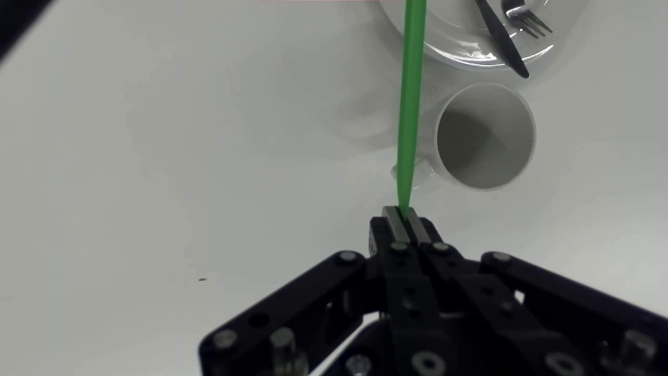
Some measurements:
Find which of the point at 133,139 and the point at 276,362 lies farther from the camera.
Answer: The point at 133,139.
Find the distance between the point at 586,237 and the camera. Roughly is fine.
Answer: Around 42 centimetres.
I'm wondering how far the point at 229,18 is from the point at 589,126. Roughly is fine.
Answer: Around 41 centimetres.
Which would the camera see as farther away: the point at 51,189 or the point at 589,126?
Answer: The point at 589,126.
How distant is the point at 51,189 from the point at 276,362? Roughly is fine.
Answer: Around 35 centimetres.
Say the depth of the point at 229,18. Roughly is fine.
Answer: Around 34 centimetres.
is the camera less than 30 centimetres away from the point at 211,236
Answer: No.
